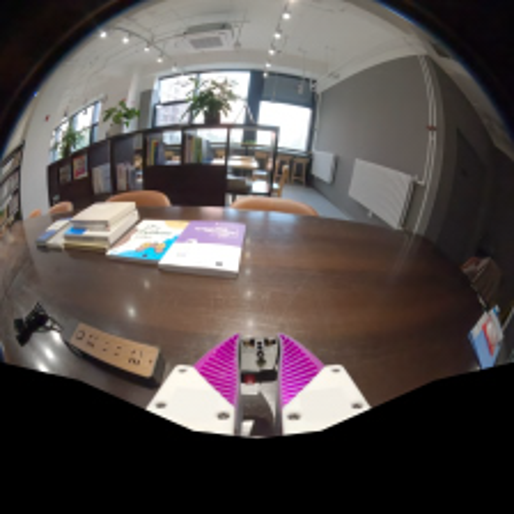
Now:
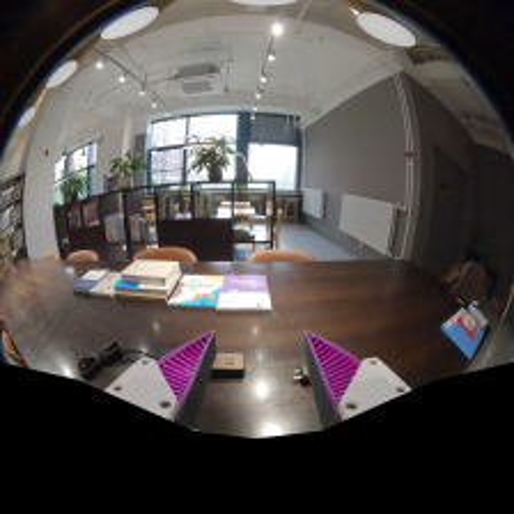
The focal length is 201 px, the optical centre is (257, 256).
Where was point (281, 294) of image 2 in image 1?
[261, 252]
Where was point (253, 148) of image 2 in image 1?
[264, 105]
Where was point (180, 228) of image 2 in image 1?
[167, 174]
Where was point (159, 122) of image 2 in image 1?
[166, 79]
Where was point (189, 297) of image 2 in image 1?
[133, 246]
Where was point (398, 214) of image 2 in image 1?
[414, 188]
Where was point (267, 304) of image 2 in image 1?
[233, 264]
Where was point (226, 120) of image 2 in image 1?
[237, 77]
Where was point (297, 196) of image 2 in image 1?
[306, 157]
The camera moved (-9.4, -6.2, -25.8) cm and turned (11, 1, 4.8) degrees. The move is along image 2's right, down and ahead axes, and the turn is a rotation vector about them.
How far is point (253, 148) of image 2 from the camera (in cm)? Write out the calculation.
Match in image 1: (264, 105)
Lens distortion: too large to triangulate
Depth by eye ~ 589.0 cm
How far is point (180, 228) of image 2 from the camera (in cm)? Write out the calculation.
Match in image 1: (167, 174)
Lens distortion: too large to triangulate
Depth by eye ~ 186.4 cm
